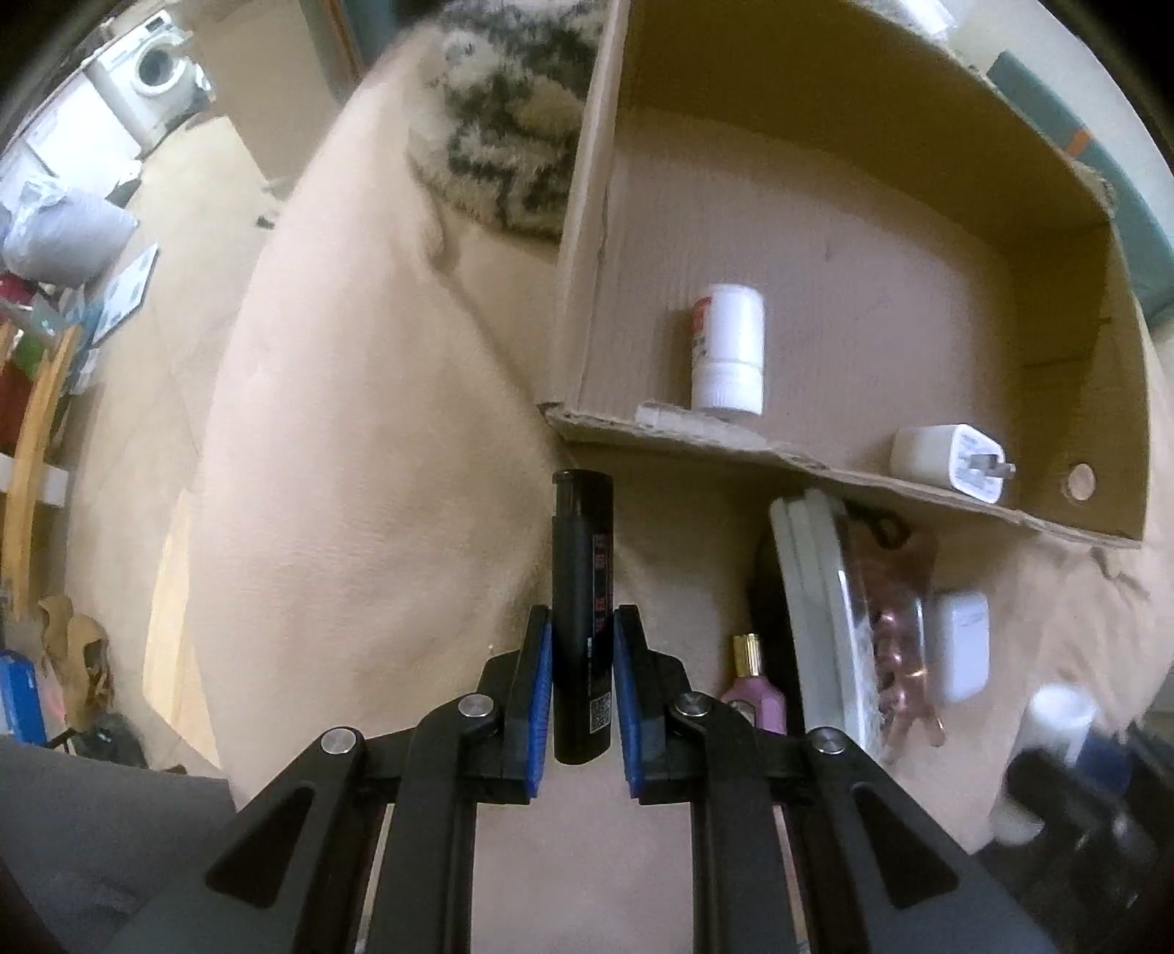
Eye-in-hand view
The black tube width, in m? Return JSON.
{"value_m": 0.016}
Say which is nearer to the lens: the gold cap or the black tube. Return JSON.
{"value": "black tube"}
